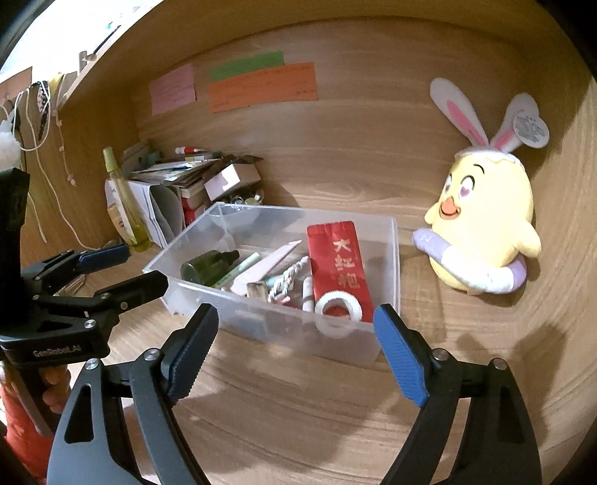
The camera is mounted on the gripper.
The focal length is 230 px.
Query: Could you tell me how far apart the point at [137, 174] and the point at [380, 359] really are?
Result: Approx. 514 mm
Query: Estimate the true distance between the point at [414, 148] and the point at [149, 159].
Result: Approx. 548 mm
Query: Distance, the point at [224, 81] to the point at [365, 435]?
Result: Approx. 522 mm
Query: How far does the camera sit from the point at [149, 159]?
Result: Approx. 441 mm
